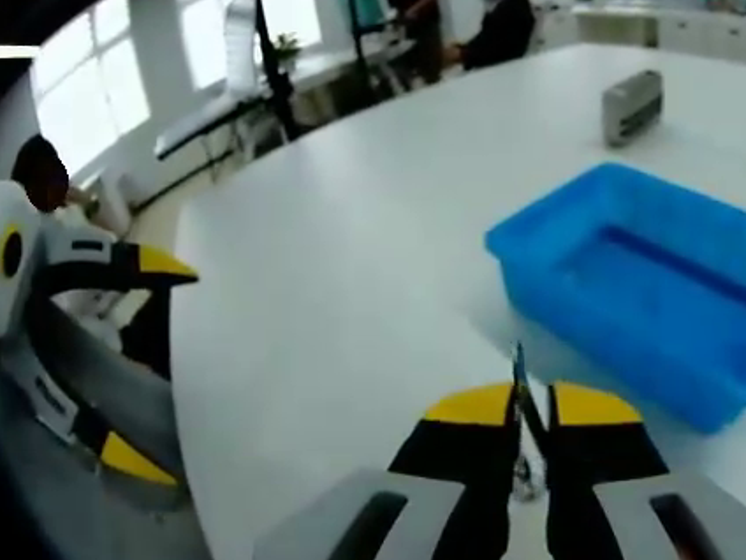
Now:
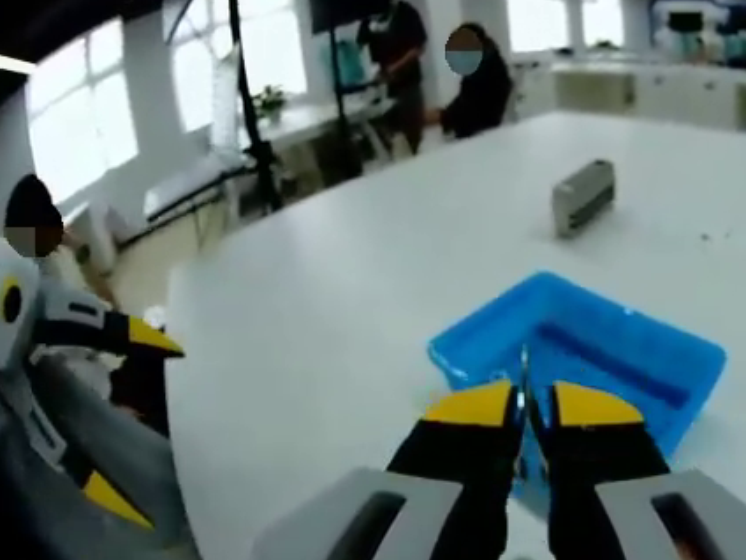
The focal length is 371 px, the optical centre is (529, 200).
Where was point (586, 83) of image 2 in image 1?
[609, 25]
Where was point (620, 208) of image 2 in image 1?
[666, 123]
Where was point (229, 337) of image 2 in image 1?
[245, 261]
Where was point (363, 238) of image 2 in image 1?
[393, 153]
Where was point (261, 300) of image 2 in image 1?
[281, 220]
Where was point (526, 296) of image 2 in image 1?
[591, 190]
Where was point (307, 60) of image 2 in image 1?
[320, 9]
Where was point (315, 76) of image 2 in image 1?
[331, 22]
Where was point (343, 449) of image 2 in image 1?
[379, 372]
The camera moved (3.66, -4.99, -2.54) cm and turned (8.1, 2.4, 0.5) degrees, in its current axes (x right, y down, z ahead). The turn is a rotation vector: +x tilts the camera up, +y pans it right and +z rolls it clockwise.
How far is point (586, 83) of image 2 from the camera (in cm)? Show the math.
Match in image 1: (609, 25)
Lens distortion: too large to triangulate
Depth by eye ≈ 334.3 cm
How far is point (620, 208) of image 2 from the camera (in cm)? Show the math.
Match in image 1: (666, 123)
Lens distortion: too large to triangulate
Depth by eye ≈ 52.1 cm
